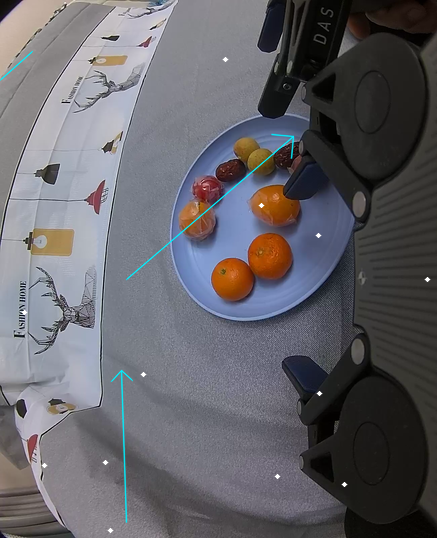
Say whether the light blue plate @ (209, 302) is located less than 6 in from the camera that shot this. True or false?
False

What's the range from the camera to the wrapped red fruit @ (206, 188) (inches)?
Around 10.1 in

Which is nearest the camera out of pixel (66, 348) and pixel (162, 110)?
Pixel (162, 110)

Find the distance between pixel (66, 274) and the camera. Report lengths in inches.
Around 18.5 in

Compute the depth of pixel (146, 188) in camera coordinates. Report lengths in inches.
Around 14.8 in

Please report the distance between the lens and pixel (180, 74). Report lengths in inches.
Around 14.8 in

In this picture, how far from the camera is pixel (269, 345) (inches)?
Around 8.5 in

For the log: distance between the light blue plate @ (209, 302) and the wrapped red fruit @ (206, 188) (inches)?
Around 4.7 in

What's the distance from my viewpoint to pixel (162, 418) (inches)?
Around 11.2 in

